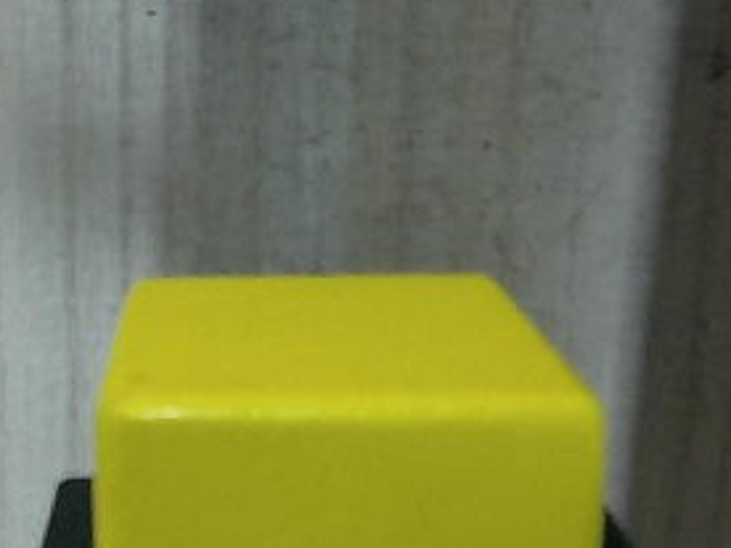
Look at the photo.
Prompt: How far away from the viewer does the surface at (112,295) sit? Reply in plain English.
Response: About 0.231 m from the camera.

Prompt: Which is nearer to the camera, would you say: the surface at (629,435) or the surface at (546,358)? Reply in plain English.
Response: The surface at (546,358), by the look of it.

Prompt: What's the camera's distance to the surface at (660,443)? Reply in plain English.
Response: About 0.255 m.

Prompt: depth from camera for the surface at (56,340)
Reply in plain English.
Response: I'd say 0.232 m.

